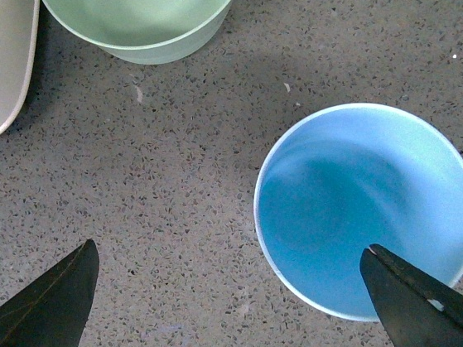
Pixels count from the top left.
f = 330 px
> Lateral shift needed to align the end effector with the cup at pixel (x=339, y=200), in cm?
Right by 7.5 centimetres.
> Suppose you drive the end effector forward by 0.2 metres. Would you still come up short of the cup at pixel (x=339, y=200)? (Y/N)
N.
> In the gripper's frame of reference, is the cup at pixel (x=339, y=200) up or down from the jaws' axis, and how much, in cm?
Down by 3.6 centimetres.
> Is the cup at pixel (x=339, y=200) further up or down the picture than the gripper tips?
Up.
